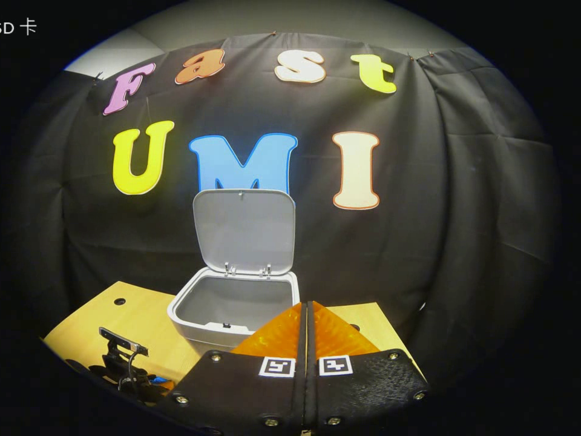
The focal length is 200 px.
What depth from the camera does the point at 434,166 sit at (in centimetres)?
58.0

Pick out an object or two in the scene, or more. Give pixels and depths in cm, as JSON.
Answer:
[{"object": "bin", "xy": [226, 309], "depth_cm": 40.1}]

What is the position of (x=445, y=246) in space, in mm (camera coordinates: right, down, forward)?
(603, 126, 568)

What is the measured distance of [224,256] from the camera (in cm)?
37.4

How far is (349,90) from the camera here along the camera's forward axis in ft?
1.80

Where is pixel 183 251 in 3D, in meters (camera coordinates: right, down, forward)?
(-0.393, 0.131, 0.615)

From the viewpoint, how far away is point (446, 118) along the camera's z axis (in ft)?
1.61

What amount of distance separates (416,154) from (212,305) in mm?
855

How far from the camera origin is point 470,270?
1.444 ft

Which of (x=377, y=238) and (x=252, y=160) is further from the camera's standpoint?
(x=377, y=238)

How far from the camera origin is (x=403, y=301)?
2.243 feet

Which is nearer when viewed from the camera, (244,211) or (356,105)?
(244,211)

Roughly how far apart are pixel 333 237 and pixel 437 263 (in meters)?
0.51

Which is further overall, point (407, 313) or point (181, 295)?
point (407, 313)

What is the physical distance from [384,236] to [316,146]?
43.7cm

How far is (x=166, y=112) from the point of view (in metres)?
0.50

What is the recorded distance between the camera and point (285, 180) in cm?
60.4

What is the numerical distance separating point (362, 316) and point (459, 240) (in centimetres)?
48.6
